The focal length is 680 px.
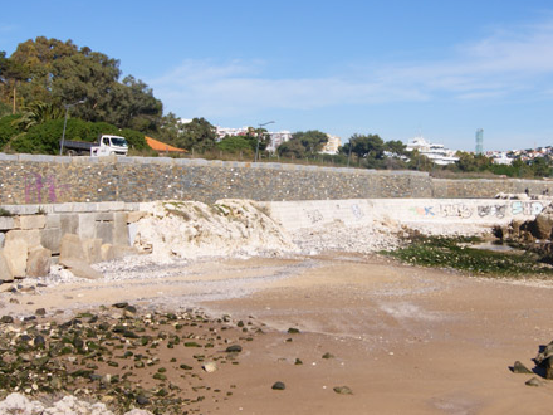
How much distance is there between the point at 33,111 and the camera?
38.0 meters

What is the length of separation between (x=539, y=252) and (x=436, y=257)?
13.7ft

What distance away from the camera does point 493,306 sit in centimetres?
1266

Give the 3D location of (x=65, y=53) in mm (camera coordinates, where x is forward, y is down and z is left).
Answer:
(64284, -14282, 19442)

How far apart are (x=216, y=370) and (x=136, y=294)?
15.2 feet

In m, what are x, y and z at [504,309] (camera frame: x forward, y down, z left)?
(12.31, 1.89, -4.21)

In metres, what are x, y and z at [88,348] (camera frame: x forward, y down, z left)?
(8.79, 1.79, 2.37)

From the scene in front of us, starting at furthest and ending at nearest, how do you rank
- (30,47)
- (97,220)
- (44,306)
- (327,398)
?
(30,47) → (97,220) → (44,306) → (327,398)

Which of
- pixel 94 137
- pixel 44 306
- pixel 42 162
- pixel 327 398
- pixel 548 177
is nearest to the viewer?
pixel 327 398

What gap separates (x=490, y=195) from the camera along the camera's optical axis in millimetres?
49480

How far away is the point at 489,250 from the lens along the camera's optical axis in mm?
24071

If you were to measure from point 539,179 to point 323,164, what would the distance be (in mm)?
34617

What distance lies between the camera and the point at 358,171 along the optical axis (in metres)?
36.7

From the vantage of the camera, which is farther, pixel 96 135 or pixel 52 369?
pixel 96 135

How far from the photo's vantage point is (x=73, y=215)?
51.5 ft

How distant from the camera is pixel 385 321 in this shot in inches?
444

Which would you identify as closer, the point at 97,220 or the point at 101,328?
the point at 101,328

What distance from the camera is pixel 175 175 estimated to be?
978 inches

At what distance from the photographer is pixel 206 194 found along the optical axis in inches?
1009

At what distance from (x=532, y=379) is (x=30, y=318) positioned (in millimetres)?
7012

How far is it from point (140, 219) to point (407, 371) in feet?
35.4

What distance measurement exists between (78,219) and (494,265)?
11.5 metres

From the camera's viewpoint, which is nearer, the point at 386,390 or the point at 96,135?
the point at 386,390
